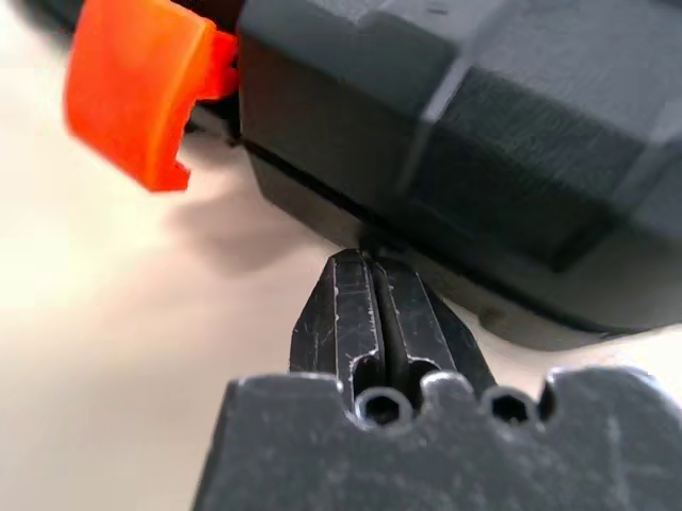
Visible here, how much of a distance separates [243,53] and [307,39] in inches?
0.53

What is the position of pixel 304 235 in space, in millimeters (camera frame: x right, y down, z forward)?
(-9, -4, 120)

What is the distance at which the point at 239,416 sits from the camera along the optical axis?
0.156ft

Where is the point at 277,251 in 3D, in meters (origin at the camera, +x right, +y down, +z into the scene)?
(-0.016, 0.000, 0.117)

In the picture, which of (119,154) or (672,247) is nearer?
(672,247)

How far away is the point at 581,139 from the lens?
61mm

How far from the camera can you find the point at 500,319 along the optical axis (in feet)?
0.302

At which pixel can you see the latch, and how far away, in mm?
[140, 86], 77 mm

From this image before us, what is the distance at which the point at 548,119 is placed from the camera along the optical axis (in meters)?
0.063

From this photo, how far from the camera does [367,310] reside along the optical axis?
0.067 metres

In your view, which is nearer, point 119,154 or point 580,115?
point 580,115

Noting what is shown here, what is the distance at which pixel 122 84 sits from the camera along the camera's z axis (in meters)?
0.078

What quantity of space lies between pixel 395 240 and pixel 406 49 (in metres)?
0.036

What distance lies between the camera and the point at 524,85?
6.5 cm

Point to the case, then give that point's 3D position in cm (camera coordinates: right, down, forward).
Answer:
[480,127], at (2.1, -1.8, 6.0)

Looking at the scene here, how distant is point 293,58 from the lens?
70 mm

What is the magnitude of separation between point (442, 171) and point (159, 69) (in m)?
0.054

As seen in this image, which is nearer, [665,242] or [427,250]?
[665,242]

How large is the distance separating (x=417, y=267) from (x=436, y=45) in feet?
0.149
